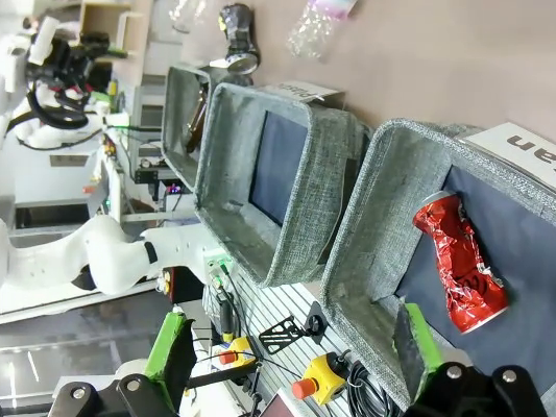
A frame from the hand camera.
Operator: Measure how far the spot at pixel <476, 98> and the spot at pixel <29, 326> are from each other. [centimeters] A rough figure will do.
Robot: They're about 405 cm apart.
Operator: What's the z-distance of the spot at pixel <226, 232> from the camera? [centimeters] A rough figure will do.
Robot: That's 58 cm.
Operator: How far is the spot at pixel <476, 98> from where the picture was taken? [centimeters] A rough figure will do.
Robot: Maybe 31 cm.
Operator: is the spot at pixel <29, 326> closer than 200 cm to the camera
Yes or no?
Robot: No.
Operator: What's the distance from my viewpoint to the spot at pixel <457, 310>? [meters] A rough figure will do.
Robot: I'd say 0.29 m.
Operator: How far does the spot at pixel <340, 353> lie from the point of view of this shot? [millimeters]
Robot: It's roughly 708 mm from the lens.
